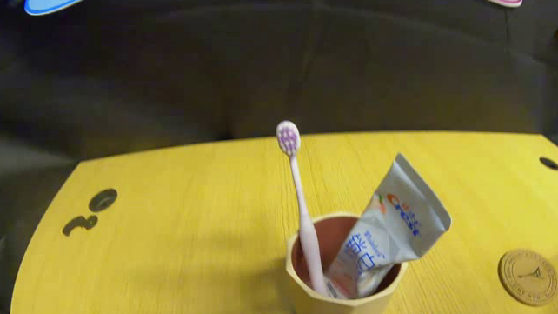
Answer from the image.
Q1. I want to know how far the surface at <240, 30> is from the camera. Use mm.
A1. 307 millimetres

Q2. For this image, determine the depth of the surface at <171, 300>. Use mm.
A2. 218 millimetres

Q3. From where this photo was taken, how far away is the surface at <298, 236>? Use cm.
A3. 17.5 centimetres

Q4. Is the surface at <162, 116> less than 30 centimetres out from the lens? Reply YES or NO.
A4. NO

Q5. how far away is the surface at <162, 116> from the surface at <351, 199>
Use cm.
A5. 29.9 centimetres

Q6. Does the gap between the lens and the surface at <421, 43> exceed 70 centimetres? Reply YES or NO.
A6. NO

